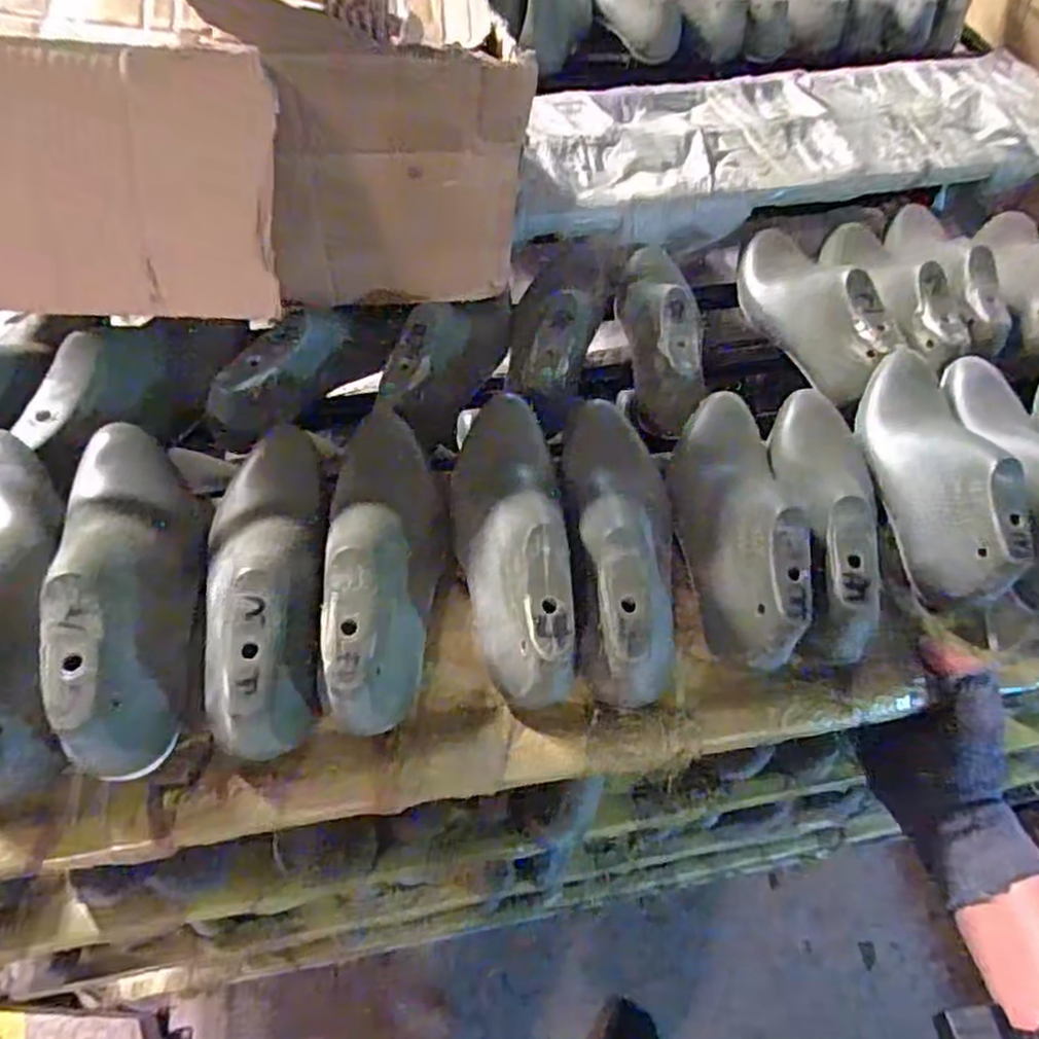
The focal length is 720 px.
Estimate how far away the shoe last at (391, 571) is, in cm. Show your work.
Edge pixels: (401, 418), (363, 737)
Actual size ~ 20.6 cm
Apparent size = sqrt((401 - 363)**2 + (737 - 418)**2) = 321 px
Depth = focal length * actual size / apparent size = 720 * 20.6 / 321 = 46.2 cm
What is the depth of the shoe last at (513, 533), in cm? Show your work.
Edge pixels: (487, 401), (547, 708)
Actual size ~ 20.0 cm
Apparent size = sqrt((547 - 487)**2 + (708 - 401)**2) = 313 px
Depth = focal length * actual size / apparent size = 720 * 20.0 / 313 = 46.0 cm
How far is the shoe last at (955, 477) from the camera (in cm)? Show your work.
Edge pixels: (902, 348), (992, 601)
Actual size ~ 19.9 cm
Apparent size = sqrt((992 - 902)**2 + (601 - 348)**2) = 269 px
Depth = focal length * actual size / apparent size = 720 * 19.9 / 269 = 53.3 cm
